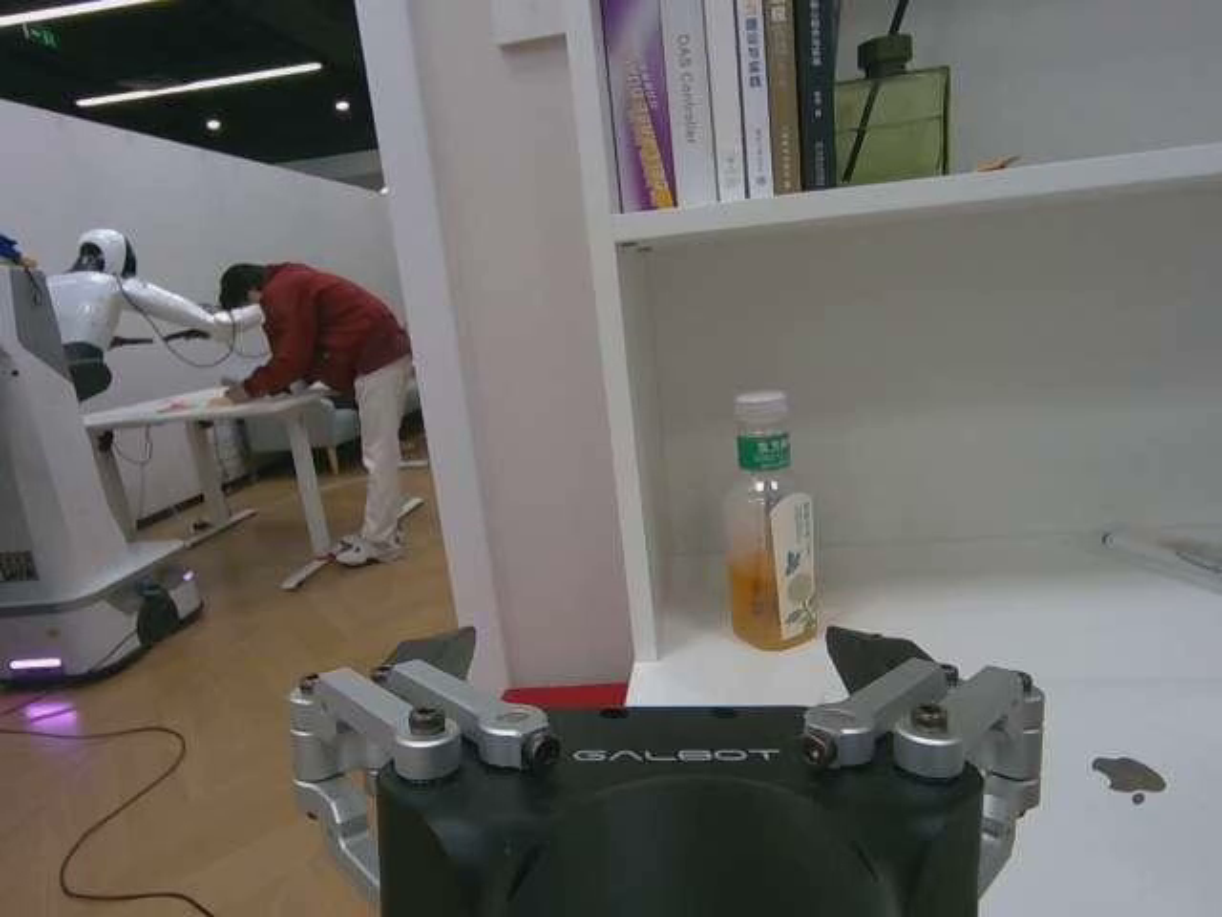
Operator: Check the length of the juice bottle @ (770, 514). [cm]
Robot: about 20.5 centimeters
